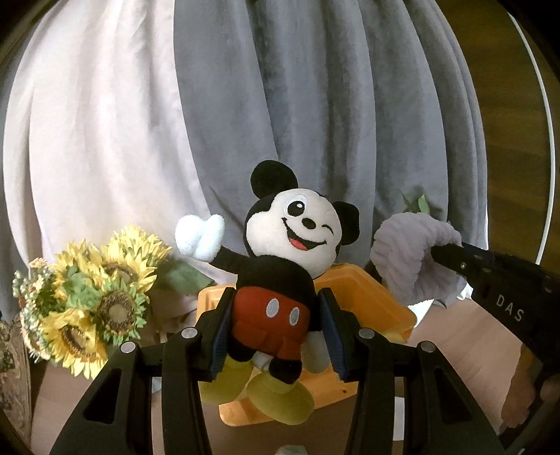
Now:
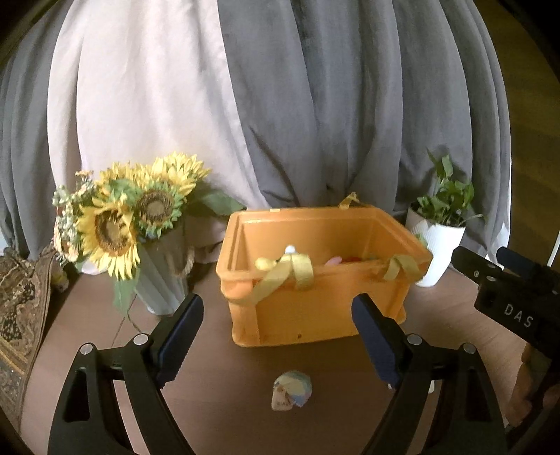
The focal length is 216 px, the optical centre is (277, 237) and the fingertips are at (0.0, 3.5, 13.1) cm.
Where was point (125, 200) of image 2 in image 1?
[83, 312]
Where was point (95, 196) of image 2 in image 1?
[53, 295]
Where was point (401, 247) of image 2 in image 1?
[382, 311]
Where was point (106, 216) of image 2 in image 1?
[68, 327]
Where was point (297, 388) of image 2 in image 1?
out of view
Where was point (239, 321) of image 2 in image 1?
[225, 404]
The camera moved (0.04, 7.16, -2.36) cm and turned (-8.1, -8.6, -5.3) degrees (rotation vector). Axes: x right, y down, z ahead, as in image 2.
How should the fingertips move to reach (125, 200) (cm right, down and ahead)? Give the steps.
Match in image 1: (83, 312)
Lens distortion: too large to triangulate
Estimated depth ≈ 18.0 cm
Right of the camera ≈ -15.8 cm
Down from the camera ≈ -3.8 cm
Offset = (right, down, depth) - fingertips = (-15.8, -3.8, 18.0) - (0.0, 3.5, 13.1) = (-15.8, -7.3, 4.9) cm
Would the fingertips close on that exact spot? no
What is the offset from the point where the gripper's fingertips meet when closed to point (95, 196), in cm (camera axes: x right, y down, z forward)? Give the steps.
Match in image 1: (53, 295)
Lens distortion: too large to triangulate
Estimated depth ≈ 18.7 cm
Right of the camera ≈ -22.0 cm
Down from the camera ≈ -5.0 cm
Offset = (right, down, depth) - fingertips = (-22.0, -5.0, 18.7) - (0.0, 3.5, 13.1) = (-22.0, -8.5, 5.6) cm
Would the fingertips close on that exact spot? no
